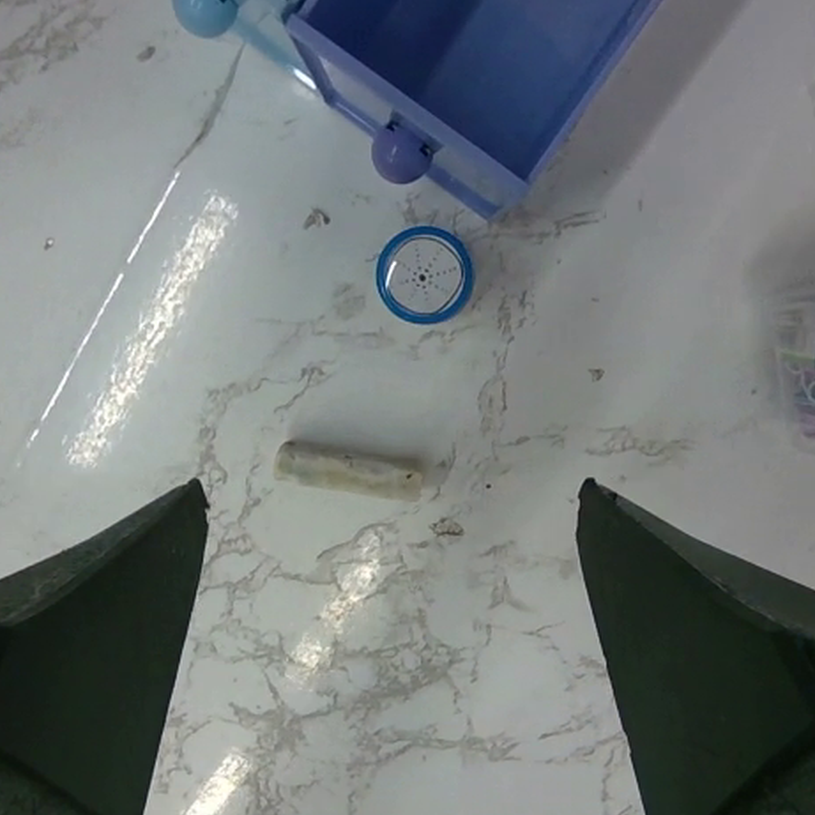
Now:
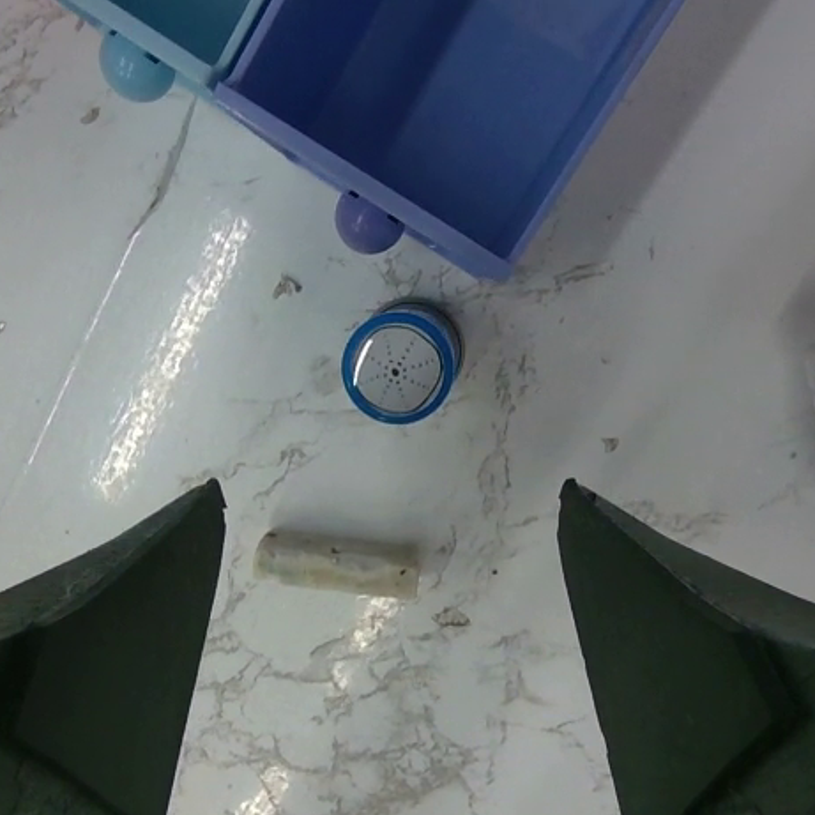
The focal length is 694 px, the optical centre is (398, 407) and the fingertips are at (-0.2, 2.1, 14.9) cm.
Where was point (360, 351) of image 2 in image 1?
[393, 258]
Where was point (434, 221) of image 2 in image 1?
[466, 143]
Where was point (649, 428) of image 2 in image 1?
[630, 362]
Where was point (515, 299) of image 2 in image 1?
[519, 240]
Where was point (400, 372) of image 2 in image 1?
[426, 277]
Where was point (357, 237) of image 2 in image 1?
[390, 168]
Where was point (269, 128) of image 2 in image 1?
[328, 53]
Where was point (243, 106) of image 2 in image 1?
[309, 34]
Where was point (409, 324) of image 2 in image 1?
[436, 236]
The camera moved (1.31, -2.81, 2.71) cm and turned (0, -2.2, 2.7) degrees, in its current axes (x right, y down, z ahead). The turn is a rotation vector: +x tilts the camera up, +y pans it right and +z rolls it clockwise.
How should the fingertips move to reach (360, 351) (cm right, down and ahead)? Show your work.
Match in image 1: (393, 258)
Lens distortion: small
With the camera's turn undone = (393, 258) rotated by (0, 2.2, -2.7) degrees = (413, 258)
Parallax in y = 258 - 351 = -93 px
Pixels from centre = 258 - 407 = -149 px
Depth = (focal length × move down - pixels from centre × move ahead) / parallax = (694 × (-2.81) - (-149) × 2.71) / (-93) = (-1950.14 - (-403.79)) / (-93) = -1546.35 / (-93) = 16.6 cm
Right of the camera = (x - centre x) × depth / focal length = (360 - 398) × 16.6 / 694 = -0.9 cm
Down from the camera = (y - centre y) × depth / focal length = (351 - 407) × 16.6 / 694 = -1.3 cm
Offset = (right, down, depth) - fingertips = (-0.9, -1.3, 16.6) - (-0.2, 2.1, 14.9) = (-0.7, -3.4, 1.7) cm
Would closing now pinch that exact spot? no
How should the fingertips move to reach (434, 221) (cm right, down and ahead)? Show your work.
Match in image 1: (466, 143)
Lens distortion: small
With the camera's turn undone = (466, 143) rotated by (0, 2.2, -2.7) degrees = (480, 138)
Parallax in y = 138 - 221 = -83 px
Pixels from centre = 138 - 407 = -269 px
Depth = (focal length × move down - pixels from centre × move ahead) / parallax = (694 × (-2.81) - (-269) × 2.71) / (-83) = (-1950.14 - (-728.99)) / (-83) = -1221.15 / (-83) = 14.7 cm
Right of the camera = (x - centre x) × depth / focal length = (434 - 398) × 14.7 / 694 = 0.8 cm
Down from the camera = (y - centre y) × depth / focal length = (221 - 407) × 14.7 / 694 = -3.9 cm
Offset = (right, down, depth) - fingertips = (0.8, -3.9, 14.7) - (-0.2, 2.1, 14.9) = (1.0, -6.0, -0.2) cm
Would closing now pinch that exact spot? no
